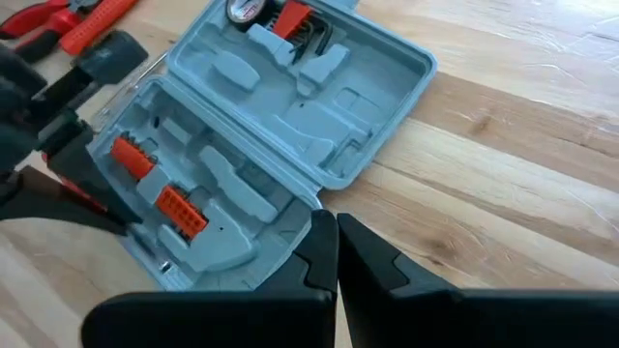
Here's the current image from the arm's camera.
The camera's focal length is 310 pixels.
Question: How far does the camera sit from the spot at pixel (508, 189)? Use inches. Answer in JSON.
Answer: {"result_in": 8.3}

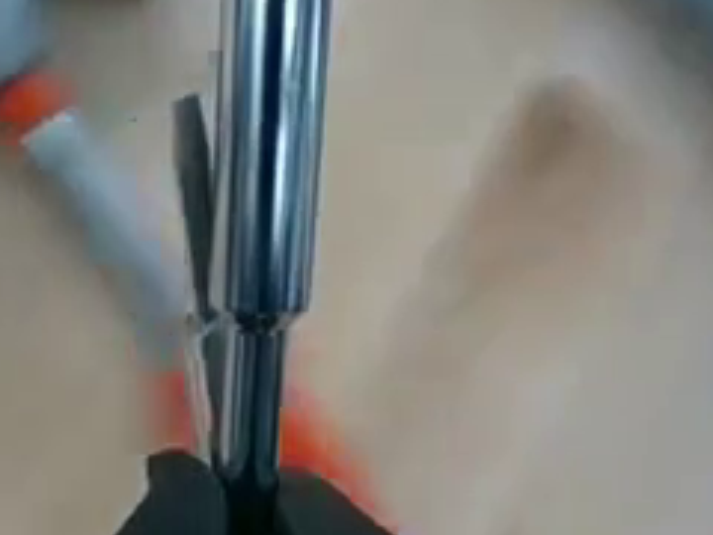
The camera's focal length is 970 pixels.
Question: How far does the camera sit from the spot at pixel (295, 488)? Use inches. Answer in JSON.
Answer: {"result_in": 3.7}

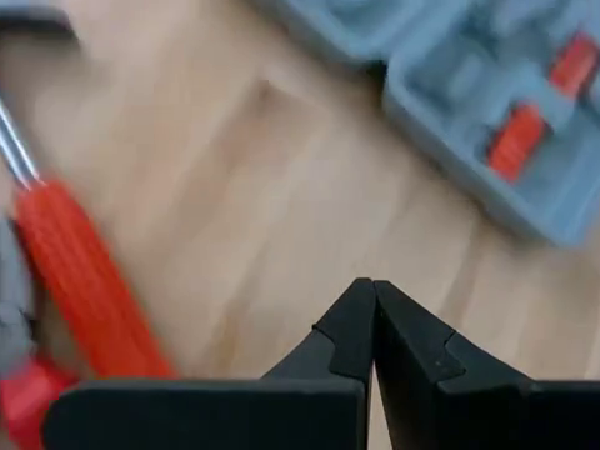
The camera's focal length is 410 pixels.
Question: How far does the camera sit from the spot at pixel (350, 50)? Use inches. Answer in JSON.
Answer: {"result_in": 7.6}

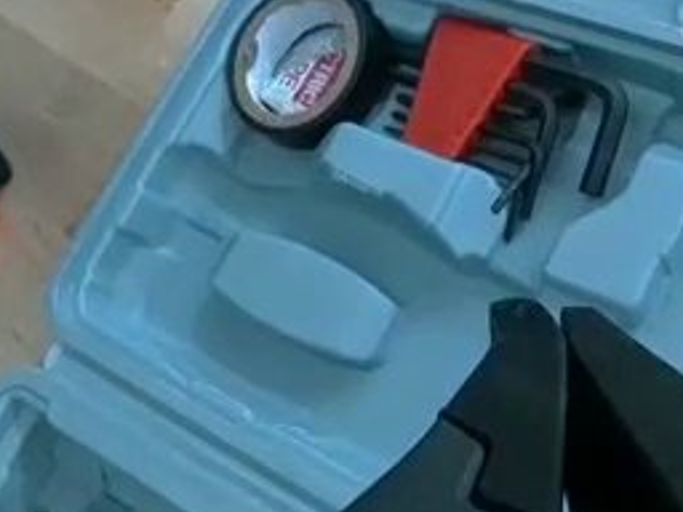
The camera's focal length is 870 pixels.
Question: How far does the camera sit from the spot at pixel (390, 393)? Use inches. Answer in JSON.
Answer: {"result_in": 8.1}

